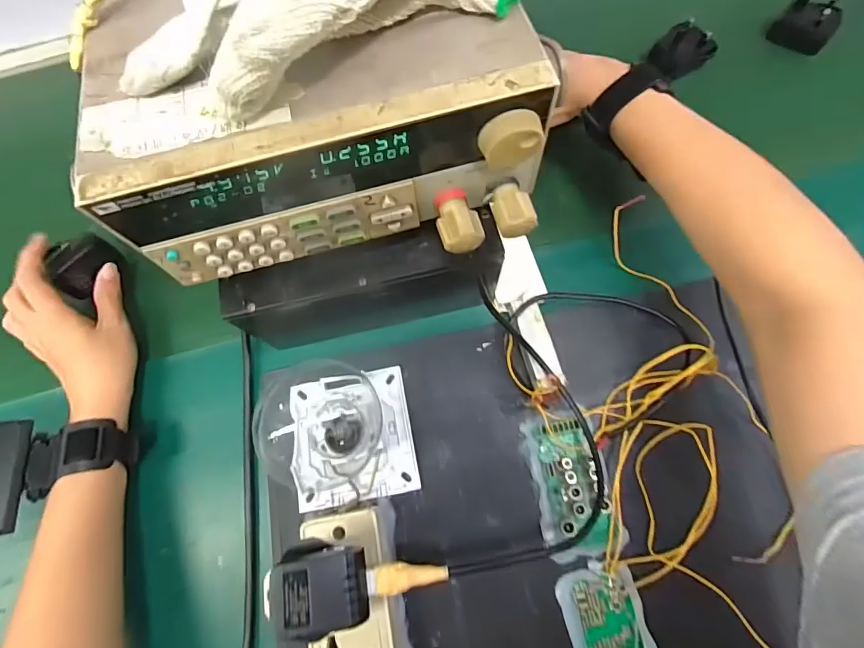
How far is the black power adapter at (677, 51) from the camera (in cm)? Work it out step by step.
Edges: (658, 74), (707, 31)
Real size ≈ 6.3 cm
Size in pixels = √((707 − 658)² + (74 − 31)²) = 65 px
Focal length ≈ 470 px
Distance from the camera = focal length × real size / size in pixels = 470 × 6.3 / 65 = 45.6 cm
